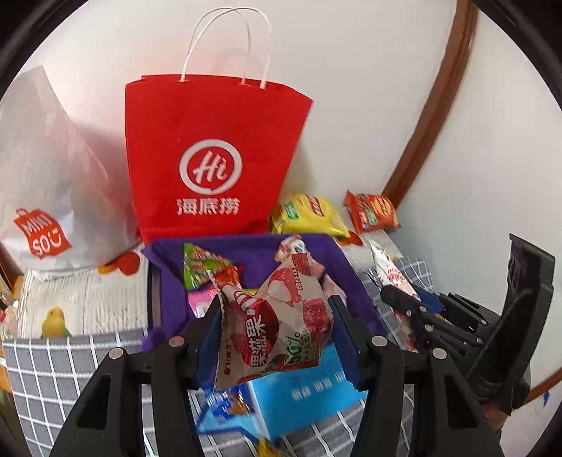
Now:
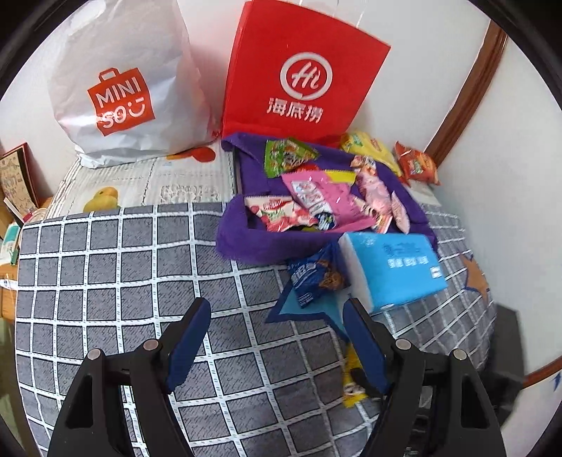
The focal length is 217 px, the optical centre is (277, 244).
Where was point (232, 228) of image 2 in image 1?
hidden
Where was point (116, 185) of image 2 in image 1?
[61, 304]
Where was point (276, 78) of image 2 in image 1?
[176, 178]
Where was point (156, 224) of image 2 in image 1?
[95, 354]
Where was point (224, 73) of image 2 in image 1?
hidden
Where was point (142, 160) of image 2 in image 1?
[79, 273]
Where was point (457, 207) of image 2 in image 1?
[423, 245]
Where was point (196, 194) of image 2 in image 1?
[123, 318]
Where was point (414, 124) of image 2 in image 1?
[367, 166]
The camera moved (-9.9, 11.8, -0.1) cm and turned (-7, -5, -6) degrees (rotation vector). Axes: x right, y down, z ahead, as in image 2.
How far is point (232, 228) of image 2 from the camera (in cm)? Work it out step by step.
Match in image 1: hidden, so can't triangulate
Estimated depth ≈ 21.0 cm
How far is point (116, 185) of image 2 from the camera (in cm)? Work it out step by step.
Match in image 1: (61, 304)
Lens distortion: too large to triangulate
Estimated depth ≈ 23.7 cm
